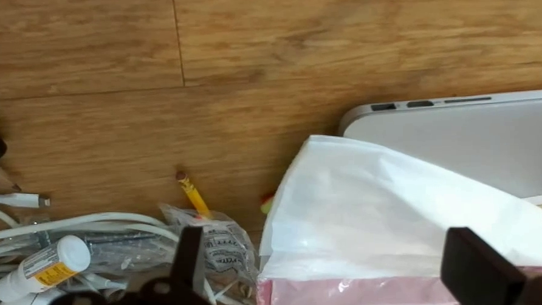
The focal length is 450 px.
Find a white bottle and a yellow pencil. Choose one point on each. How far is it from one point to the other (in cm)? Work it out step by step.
White bottle: pixel (60, 260), depth ≈ 27.1 cm
Yellow pencil: pixel (181, 177), depth ≈ 26.5 cm
Offset in the image plane ≈ 9.0 cm
Depth offset = 27.1 - 26.5 = 0.6 cm
Straight-line distance = sqrt(offset in the image plane^2 + depth offset^2) = sqrt(9.0^2 + 0.6^2) = 9.0 cm
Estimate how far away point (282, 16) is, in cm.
19.5
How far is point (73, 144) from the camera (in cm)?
24.2
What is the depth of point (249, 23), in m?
0.20
